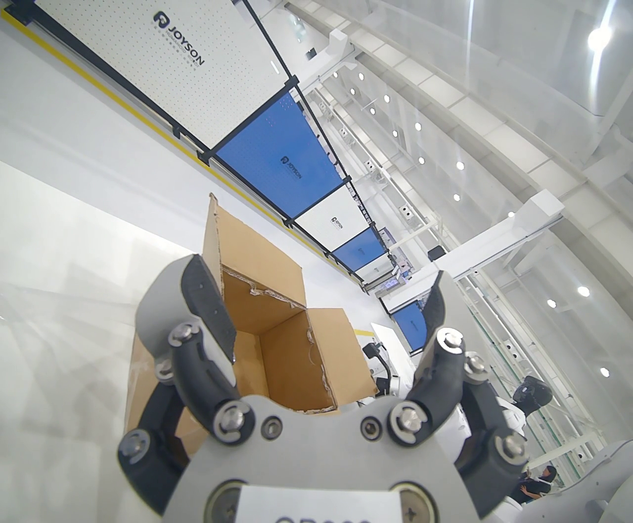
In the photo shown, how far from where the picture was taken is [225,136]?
7.353 feet

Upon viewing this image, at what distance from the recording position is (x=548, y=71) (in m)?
5.152

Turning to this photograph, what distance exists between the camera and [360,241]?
4.837 m

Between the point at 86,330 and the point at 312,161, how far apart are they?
287.5 cm

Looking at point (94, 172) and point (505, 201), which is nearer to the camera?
point (94, 172)

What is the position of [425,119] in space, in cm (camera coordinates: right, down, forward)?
(368.3, -511.6, 832.7)

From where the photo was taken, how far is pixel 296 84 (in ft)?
6.910

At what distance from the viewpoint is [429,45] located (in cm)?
708.8

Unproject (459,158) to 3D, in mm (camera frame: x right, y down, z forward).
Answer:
(4613, -3493, 7831)

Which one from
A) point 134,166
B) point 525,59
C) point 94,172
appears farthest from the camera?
point 525,59

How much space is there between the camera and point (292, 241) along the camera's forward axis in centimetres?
347.0

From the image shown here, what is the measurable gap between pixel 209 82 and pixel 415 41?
8919 millimetres

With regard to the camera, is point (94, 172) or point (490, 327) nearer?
point (94, 172)

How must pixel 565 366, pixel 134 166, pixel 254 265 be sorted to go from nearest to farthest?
pixel 254 265 < pixel 134 166 < pixel 565 366

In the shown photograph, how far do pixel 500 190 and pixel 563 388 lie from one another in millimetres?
6375

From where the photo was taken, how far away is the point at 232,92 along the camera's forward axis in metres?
1.967

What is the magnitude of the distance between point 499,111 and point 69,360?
987.0 cm

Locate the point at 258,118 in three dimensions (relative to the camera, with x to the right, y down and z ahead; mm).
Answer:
(-616, -1377, 2232)

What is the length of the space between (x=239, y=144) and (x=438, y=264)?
6561 millimetres

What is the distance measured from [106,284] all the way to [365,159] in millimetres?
9513

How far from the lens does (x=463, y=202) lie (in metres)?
8.295

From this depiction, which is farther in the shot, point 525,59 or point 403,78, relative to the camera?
point 403,78

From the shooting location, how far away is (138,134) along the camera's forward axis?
1633 millimetres
